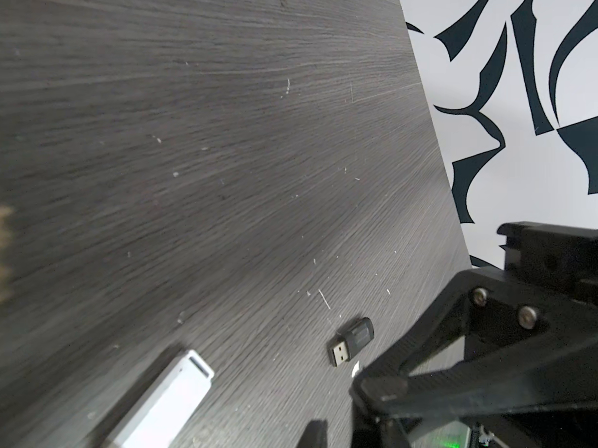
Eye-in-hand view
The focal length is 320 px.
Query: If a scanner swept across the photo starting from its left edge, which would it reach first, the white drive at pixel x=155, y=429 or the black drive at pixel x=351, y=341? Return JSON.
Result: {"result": "the white drive"}
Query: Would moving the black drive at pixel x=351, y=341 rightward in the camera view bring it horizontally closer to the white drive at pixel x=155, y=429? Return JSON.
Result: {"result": "no"}
